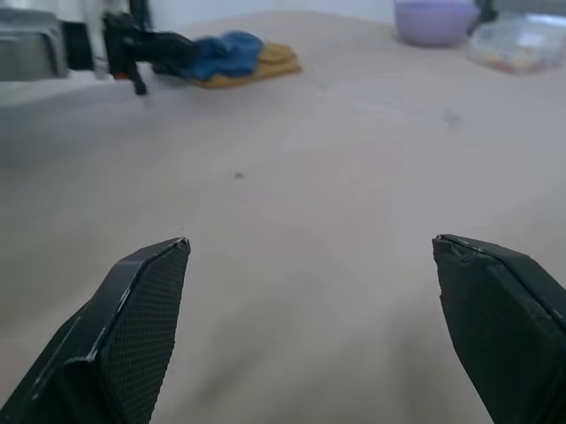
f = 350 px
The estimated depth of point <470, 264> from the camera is 0.08 metres.
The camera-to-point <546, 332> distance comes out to 0.06 metres.
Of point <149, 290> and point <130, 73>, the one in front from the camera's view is point <149, 290>.
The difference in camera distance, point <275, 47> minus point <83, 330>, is 0.43 metres.
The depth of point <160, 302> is 0.08 metres.
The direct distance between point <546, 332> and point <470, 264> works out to 0.02 metres.
